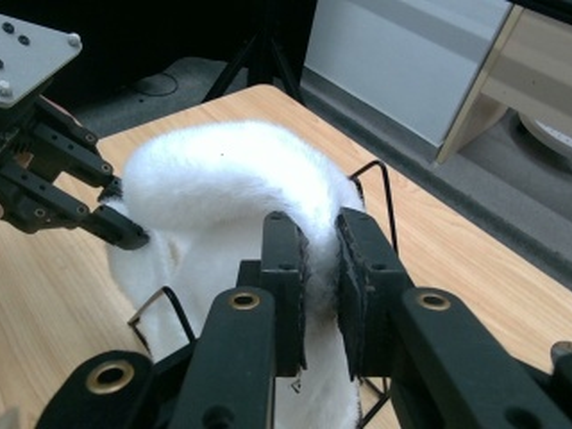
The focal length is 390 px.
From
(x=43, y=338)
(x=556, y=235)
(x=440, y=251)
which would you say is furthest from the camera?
(x=556, y=235)

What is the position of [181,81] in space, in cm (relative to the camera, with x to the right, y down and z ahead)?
(-47.8, -60.9, 176.9)

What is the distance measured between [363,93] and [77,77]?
1.110 metres

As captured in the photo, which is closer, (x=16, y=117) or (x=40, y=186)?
(x=16, y=117)

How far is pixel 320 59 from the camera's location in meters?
1.741

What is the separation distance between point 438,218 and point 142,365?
468 mm

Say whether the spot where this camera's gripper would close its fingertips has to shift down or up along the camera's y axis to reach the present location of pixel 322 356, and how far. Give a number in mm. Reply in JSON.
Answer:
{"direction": "down", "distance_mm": 30}

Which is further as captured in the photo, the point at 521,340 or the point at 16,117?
the point at 521,340

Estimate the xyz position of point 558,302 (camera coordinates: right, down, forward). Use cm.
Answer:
(28.9, 9.4, 41.1)

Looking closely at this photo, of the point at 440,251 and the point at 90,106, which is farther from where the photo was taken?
the point at 90,106

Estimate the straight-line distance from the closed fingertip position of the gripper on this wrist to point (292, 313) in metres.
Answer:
0.037

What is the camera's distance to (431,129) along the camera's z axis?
4.919 feet

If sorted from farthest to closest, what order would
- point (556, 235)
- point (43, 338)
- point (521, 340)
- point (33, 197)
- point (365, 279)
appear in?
point (556, 235), point (521, 340), point (43, 338), point (33, 197), point (365, 279)

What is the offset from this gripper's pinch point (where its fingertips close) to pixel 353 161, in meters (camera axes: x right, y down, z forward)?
(0.083, -0.079, 0.420)

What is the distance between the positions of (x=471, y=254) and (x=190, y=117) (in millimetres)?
411

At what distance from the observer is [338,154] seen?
53.8 centimetres

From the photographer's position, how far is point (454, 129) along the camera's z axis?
143.0cm

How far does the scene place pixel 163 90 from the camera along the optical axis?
5.600 ft

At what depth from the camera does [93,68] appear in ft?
4.549

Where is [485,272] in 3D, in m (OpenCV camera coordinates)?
(0.219, 0.064, 0.427)

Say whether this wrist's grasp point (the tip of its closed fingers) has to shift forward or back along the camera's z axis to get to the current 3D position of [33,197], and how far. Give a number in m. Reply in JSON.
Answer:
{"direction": "forward", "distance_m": 0.100}

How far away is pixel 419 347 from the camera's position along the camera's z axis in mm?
61

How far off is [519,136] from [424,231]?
1.606 meters

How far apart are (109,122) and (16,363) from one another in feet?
4.500

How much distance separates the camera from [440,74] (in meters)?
1.365

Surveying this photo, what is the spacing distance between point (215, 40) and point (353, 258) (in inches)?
70.59

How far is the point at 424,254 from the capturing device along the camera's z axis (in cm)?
43.5
